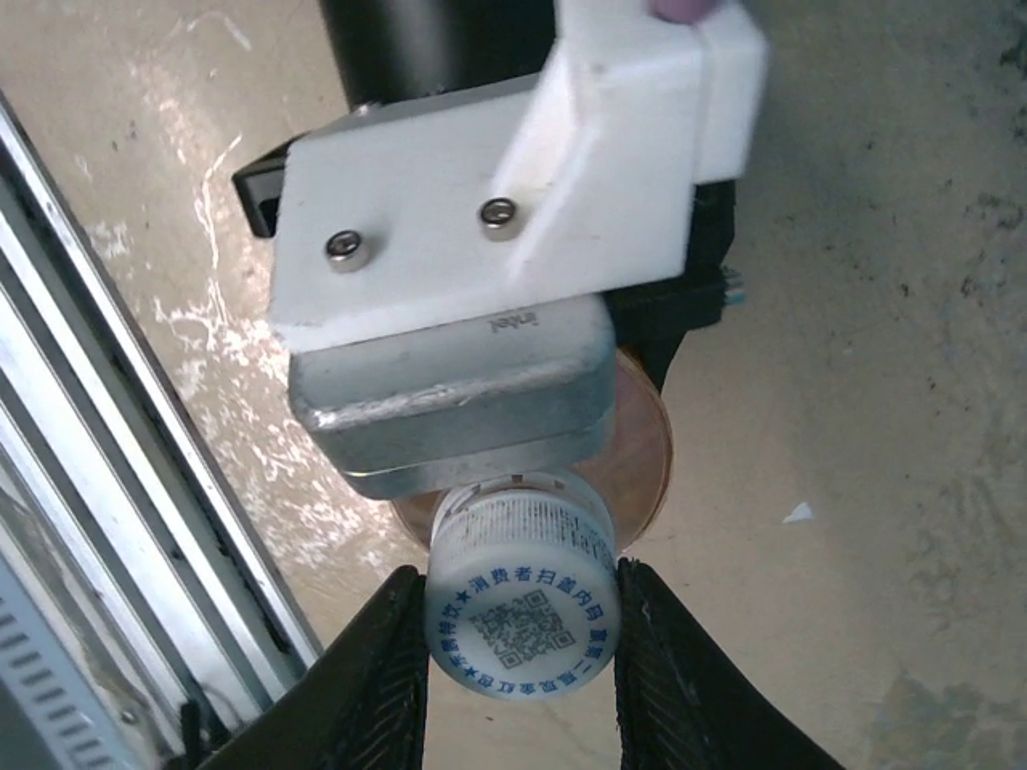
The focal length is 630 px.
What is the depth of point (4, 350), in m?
0.277
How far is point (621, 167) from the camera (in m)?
0.074
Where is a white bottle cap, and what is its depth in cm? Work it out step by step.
Position in the image: (522, 608)
Endpoints: (522, 475), (522, 698)
Size in pixels = 698 - 475 = 223 px
Physical size: about 3.3 cm
Depth = focal length * physical size / size in pixels = 630 * 3.3 / 223 = 9.3 cm
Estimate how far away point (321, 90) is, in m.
0.250
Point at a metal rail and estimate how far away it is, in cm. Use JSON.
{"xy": [98, 530], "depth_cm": 29.6}
